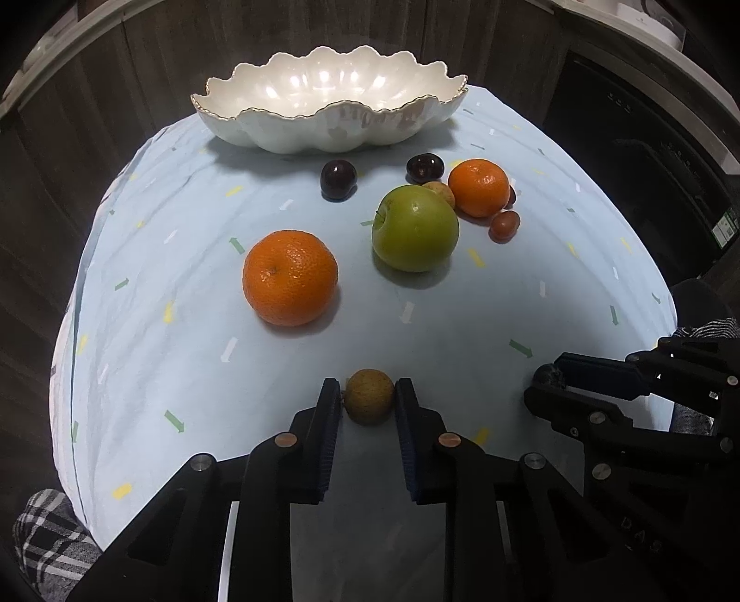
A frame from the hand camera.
Q1. If you stood in front of the camera, facing it, which way, left or right, would you turn your head to look straight at the light blue cloth located at <163, 343>?
A1. right

Q2. If this photo were cropped to just its left half, would most of the light blue cloth located at <163, 343> survive the crop?
A2. yes

Q3. If the camera may only move in a straight line, which of the dark blueberry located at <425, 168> or the green apple is the longer trip to bump?
A3. the dark blueberry

